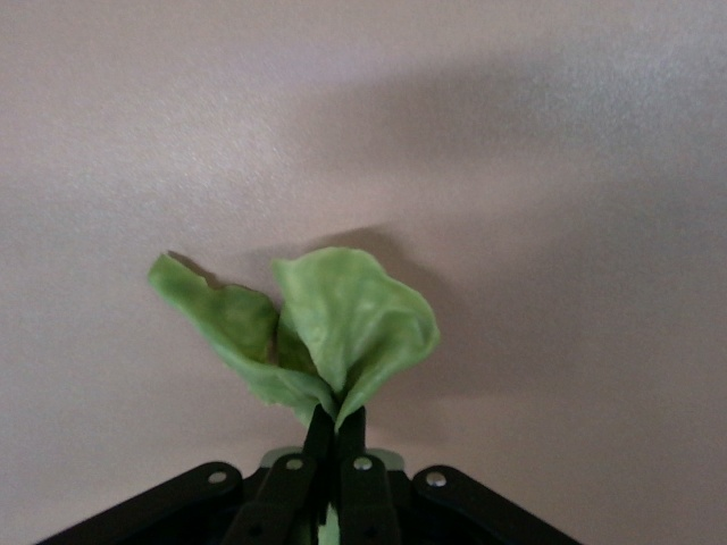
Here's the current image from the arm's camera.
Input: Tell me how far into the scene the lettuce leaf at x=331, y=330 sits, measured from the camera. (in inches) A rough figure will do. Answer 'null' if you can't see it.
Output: 6 inches
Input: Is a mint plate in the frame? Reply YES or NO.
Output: NO
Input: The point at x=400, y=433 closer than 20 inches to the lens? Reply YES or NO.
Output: YES
